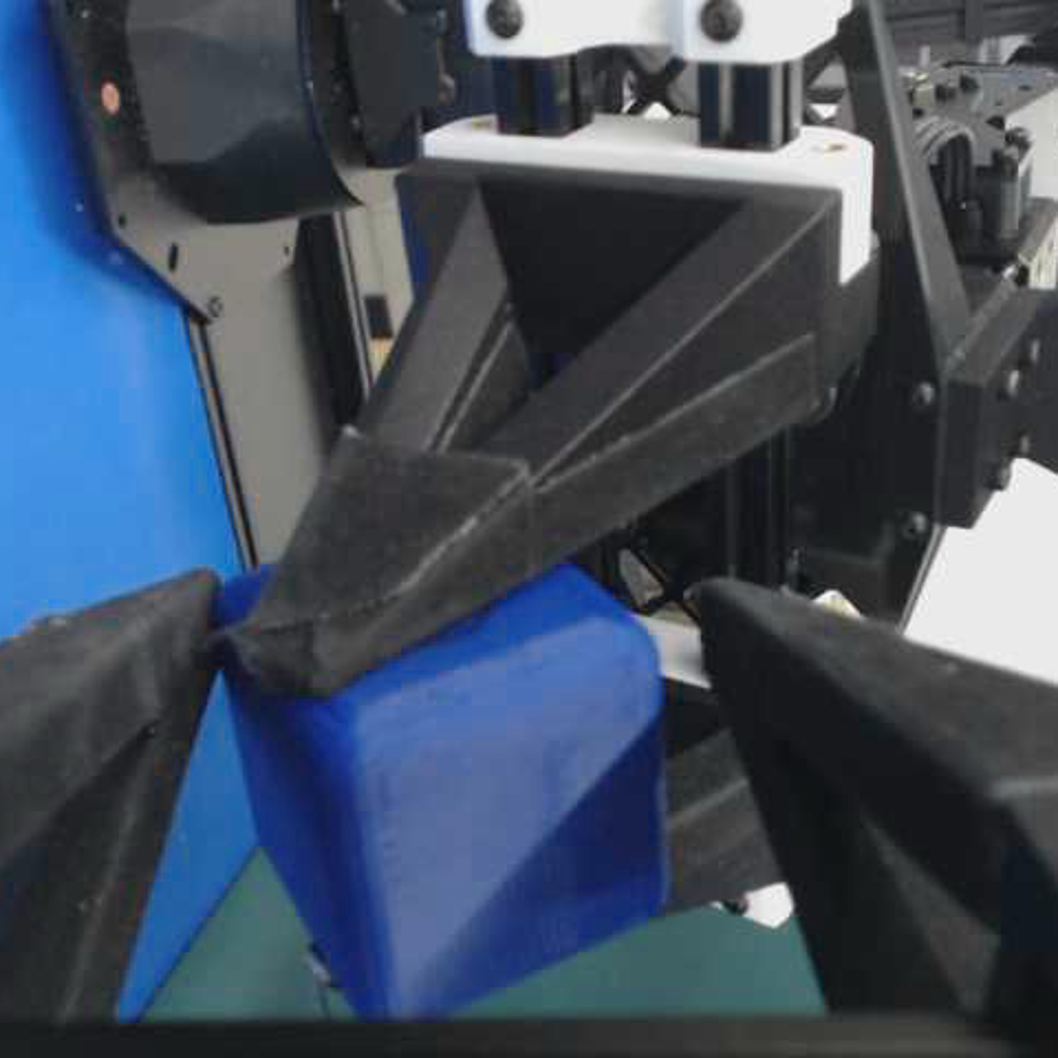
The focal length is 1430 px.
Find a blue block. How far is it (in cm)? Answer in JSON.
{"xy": [459, 814], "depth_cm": 14.2}
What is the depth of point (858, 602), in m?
0.23
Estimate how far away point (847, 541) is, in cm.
23.0
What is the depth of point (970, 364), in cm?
21.2
